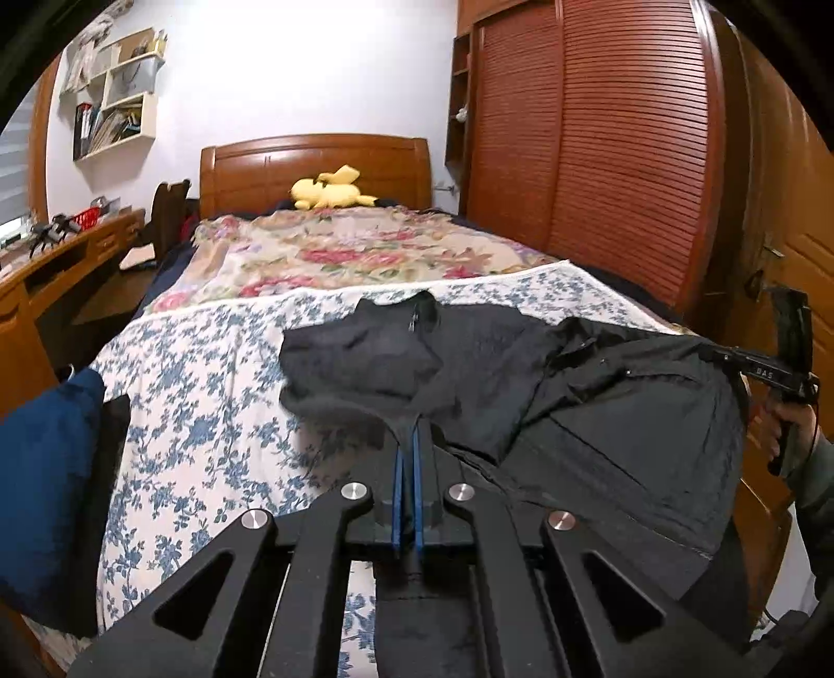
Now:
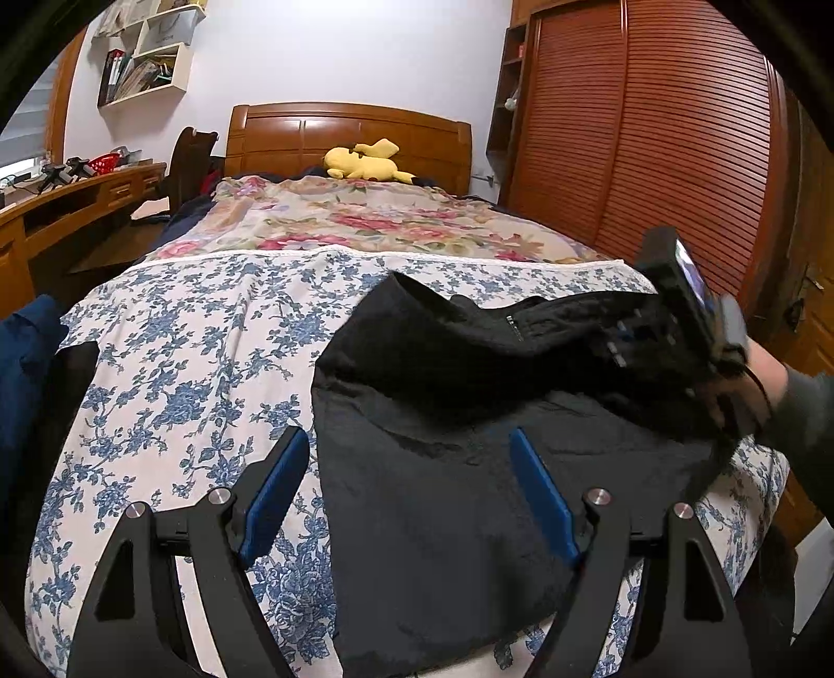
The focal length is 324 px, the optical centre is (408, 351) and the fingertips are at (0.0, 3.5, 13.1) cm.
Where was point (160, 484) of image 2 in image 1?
[193, 483]
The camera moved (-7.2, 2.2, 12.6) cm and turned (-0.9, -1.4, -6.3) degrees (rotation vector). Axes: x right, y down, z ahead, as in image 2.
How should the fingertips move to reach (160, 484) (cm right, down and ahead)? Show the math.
Match in image 1: (193, 483)
Lens distortion: too large to triangulate
Depth by eye ≈ 16.2 cm
Right of the camera ≈ -17.4 cm
Down from the camera ≈ 9.3 cm
From the fingertips = (right, down, depth) - fingertips = (-17.4, 9.3, 16.2) - (0.0, 3.5, 13.1) = (-17.4, 5.8, 3.1) cm
Between the fingers? no
